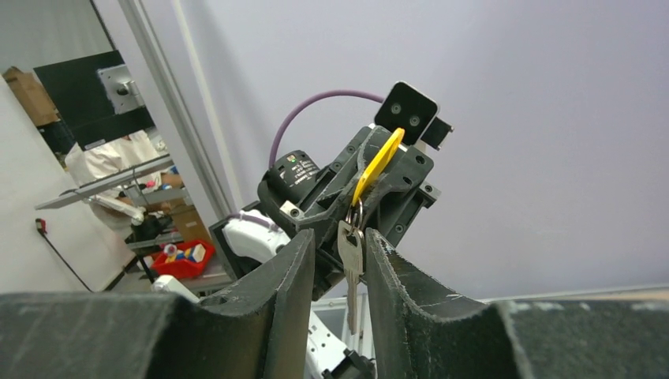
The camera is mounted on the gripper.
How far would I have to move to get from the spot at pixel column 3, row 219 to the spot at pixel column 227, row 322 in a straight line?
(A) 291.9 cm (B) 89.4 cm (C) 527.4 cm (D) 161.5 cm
(A)
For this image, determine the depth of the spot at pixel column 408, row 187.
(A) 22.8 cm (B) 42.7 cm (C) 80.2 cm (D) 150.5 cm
(A)
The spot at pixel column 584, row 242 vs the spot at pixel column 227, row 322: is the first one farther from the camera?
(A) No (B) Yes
(B)
